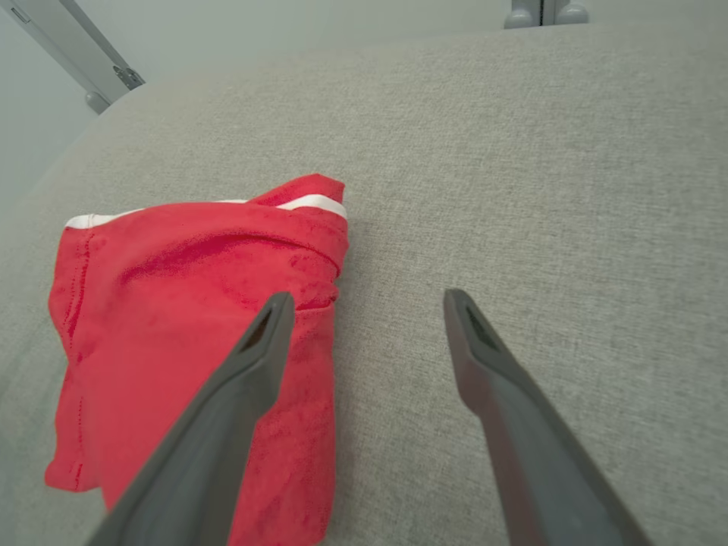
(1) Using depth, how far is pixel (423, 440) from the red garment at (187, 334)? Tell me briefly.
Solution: Roughly 11 cm.
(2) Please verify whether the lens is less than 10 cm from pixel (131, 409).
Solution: No
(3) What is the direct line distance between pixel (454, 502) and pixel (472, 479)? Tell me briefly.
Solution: About 1 cm apart.
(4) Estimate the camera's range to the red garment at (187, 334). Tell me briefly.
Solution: 16 cm or so.
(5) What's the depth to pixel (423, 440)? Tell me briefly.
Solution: Looks like 15 cm.
